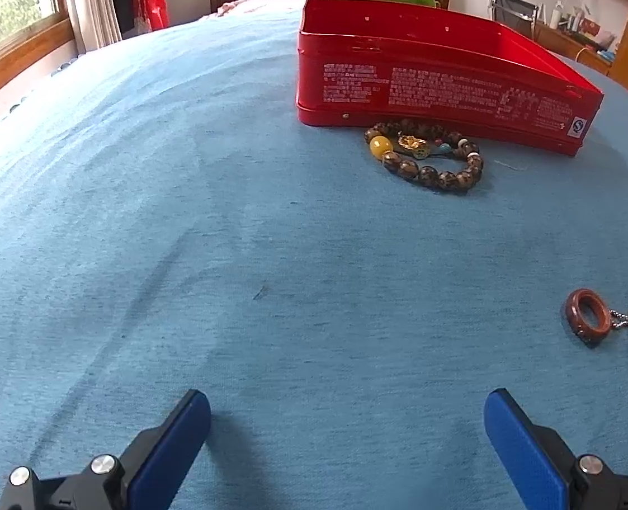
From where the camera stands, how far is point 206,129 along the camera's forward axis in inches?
9.21

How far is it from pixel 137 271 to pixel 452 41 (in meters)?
0.439

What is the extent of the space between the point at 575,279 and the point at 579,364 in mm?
53

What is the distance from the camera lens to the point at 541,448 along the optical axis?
63 millimetres

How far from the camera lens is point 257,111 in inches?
9.79

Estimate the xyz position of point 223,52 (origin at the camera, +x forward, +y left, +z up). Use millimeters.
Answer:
(374, 119, 261)

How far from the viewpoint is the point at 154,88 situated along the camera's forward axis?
31.1 centimetres

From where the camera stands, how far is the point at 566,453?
59mm

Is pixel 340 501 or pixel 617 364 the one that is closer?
pixel 340 501

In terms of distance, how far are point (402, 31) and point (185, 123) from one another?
0.294 metres

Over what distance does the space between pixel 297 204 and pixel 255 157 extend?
53 millimetres

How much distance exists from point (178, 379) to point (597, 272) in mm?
225

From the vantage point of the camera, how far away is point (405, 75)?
202 millimetres

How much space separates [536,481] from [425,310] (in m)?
0.086

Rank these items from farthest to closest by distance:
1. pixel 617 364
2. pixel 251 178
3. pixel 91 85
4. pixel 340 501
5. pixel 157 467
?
pixel 91 85
pixel 251 178
pixel 617 364
pixel 340 501
pixel 157 467

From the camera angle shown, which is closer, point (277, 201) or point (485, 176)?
point (277, 201)

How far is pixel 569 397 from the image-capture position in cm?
10.9

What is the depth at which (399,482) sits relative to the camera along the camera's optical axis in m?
0.095

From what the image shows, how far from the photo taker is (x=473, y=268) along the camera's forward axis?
0.151 m

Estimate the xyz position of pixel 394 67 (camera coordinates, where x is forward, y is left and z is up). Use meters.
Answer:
(0.198, -0.049, 0.125)

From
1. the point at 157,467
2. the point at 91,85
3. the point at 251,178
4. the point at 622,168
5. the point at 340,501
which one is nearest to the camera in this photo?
the point at 157,467

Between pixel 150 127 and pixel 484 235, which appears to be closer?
pixel 484 235

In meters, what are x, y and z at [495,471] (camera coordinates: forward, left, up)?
(0.094, -0.066, -0.078)
